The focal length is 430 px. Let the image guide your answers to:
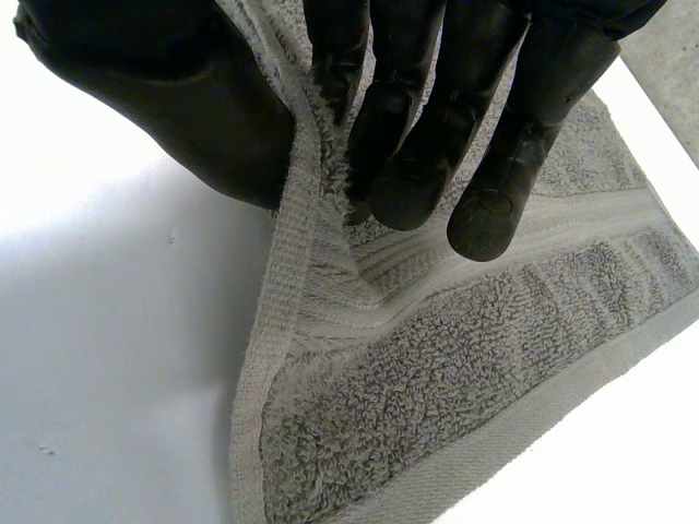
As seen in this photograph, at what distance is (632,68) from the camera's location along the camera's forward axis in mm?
563

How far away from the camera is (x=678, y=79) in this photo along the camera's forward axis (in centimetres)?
53.1

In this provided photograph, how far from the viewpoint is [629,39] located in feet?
1.846

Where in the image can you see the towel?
(458, 370)

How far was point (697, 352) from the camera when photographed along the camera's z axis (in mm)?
312

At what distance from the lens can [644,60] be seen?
55.3cm
